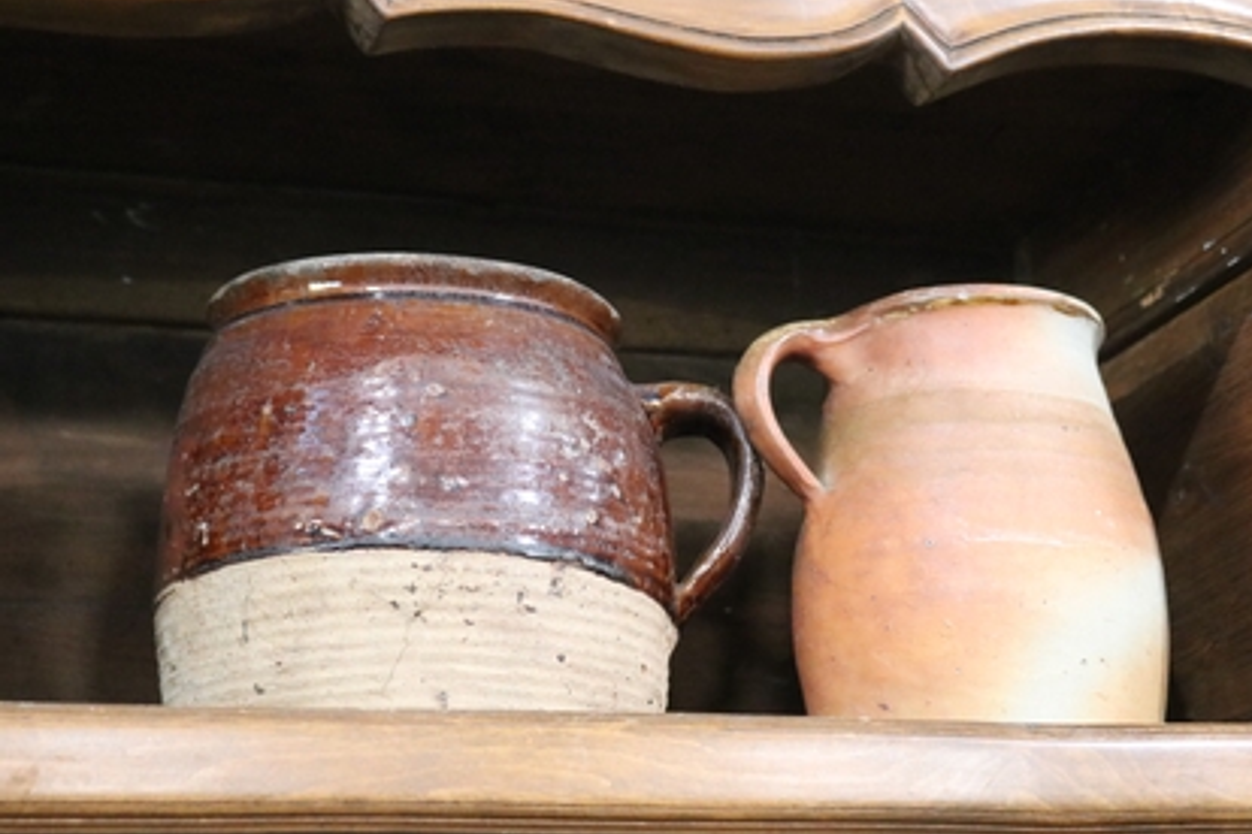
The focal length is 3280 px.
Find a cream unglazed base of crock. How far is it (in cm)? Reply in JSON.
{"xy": [412, 636], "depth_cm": 133.4}
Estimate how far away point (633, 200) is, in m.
1.71
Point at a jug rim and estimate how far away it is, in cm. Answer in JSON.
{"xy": [409, 285], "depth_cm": 140.1}
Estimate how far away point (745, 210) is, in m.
1.73
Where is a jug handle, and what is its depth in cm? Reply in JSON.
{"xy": [742, 478], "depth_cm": 147.8}
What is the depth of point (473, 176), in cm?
167.5
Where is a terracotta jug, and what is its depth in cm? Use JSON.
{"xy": [430, 497], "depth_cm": 135.4}
